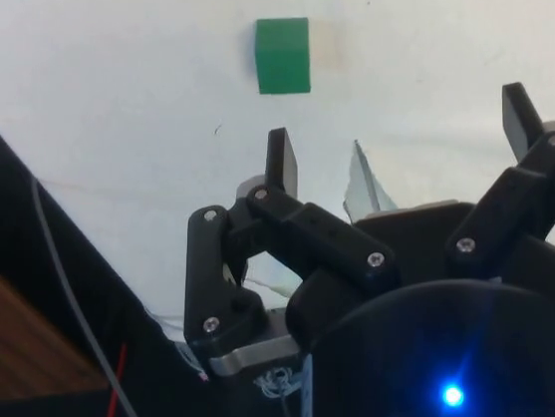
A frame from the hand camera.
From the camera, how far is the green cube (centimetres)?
54.1
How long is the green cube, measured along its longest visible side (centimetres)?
6.9
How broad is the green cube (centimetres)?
4.9
